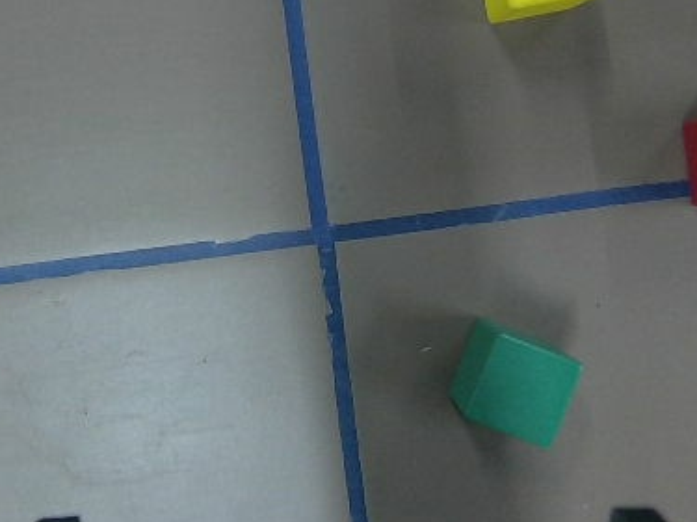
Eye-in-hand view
**the depth at point 463,281?**
about 20.2 inches

**distance camera point 263,508**
about 20.3 inches

**Camera distance of point 82,444?**
about 19.8 inches

**please estimate depth for point 64,469**
about 19.8 inches

**Estimate how far point 64,469 lies from point 207,288 in the physical scene.**
about 5.4 inches

**Please estimate how far point 30,361 lies from point 463,281.**
about 10.2 inches

